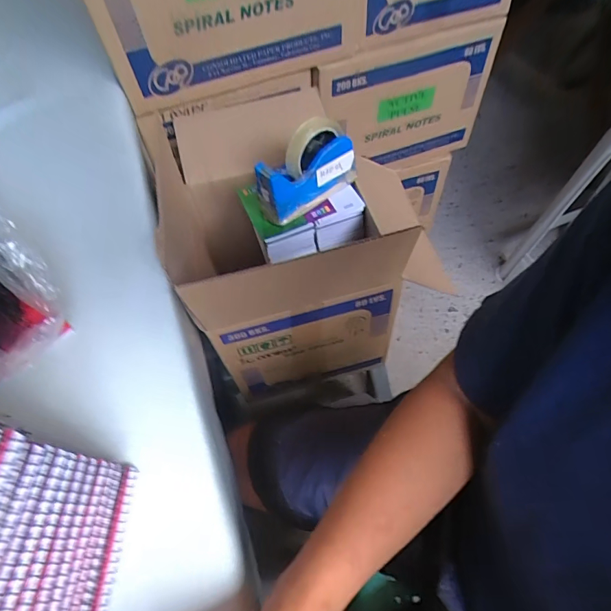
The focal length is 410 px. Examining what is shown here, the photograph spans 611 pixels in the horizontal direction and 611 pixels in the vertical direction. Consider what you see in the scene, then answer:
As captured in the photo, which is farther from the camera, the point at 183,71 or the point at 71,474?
the point at 183,71

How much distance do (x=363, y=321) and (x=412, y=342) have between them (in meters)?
0.664

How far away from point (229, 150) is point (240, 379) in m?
0.501

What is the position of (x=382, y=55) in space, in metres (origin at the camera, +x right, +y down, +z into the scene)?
(0.137, -0.449, 0.737)

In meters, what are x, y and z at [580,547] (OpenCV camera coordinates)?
(0.142, 0.125, 0.212)

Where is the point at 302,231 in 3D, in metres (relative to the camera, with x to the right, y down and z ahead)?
(-0.005, -0.116, 0.641)

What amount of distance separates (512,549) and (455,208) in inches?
57.17

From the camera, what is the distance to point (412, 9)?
72.7cm

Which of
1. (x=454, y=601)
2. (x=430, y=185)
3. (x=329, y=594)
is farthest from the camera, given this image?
(x=430, y=185)

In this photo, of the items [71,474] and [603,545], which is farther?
[71,474]

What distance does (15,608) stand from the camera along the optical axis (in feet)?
0.706

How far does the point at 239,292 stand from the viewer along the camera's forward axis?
1.482ft

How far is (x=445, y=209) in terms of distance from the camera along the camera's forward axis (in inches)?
60.14

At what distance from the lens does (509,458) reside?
25.4 centimetres

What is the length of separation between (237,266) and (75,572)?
2.241 feet

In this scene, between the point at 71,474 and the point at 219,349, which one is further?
the point at 219,349

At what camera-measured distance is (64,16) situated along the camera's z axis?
23.35 inches

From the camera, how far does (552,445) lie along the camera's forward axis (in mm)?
228

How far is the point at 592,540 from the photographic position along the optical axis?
0.683ft

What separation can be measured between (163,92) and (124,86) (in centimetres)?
6.0

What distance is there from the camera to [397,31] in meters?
0.724

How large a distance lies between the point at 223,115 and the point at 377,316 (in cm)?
49.1

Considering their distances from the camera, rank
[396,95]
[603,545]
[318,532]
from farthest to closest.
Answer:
[396,95], [318,532], [603,545]
